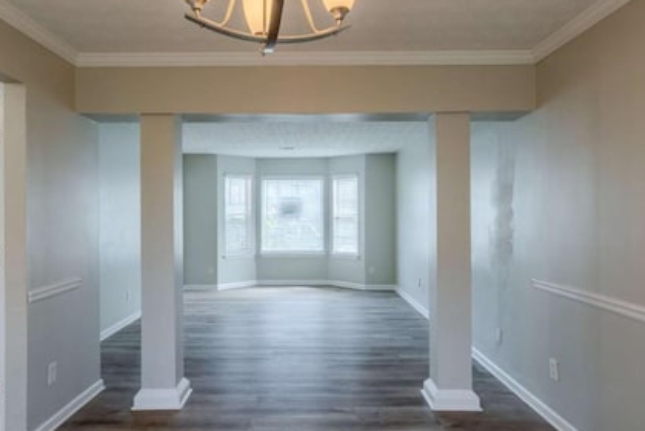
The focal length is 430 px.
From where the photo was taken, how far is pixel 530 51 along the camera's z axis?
3006 millimetres

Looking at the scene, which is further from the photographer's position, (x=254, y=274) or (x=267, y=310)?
(x=254, y=274)

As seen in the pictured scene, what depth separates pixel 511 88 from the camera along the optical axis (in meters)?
3.06

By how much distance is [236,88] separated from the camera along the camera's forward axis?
2975 mm

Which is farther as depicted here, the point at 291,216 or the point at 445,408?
the point at 291,216

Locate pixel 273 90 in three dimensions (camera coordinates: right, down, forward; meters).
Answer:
(-0.35, -0.87, 2.98)

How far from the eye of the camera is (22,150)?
7.88ft

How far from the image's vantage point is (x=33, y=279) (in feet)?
8.09

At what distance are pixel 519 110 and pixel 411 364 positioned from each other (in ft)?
7.71

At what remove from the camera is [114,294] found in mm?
4936

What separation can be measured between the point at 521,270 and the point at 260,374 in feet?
7.40

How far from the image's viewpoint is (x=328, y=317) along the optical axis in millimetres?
5639

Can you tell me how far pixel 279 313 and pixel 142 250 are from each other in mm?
3182

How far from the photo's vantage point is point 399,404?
3.09 m

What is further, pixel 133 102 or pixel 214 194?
pixel 214 194

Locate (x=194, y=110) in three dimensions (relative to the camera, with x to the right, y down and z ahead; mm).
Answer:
(-898, -733, 2956)

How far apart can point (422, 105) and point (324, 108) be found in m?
0.69

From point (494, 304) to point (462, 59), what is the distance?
2.03 metres

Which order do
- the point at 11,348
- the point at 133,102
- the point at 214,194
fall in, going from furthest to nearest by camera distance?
1. the point at 214,194
2. the point at 133,102
3. the point at 11,348

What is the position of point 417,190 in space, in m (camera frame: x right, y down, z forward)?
(1.35, -0.36, 6.20)

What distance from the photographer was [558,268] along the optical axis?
9.16ft

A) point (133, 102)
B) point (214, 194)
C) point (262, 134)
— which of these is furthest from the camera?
point (214, 194)

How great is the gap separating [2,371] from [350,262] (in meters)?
6.08
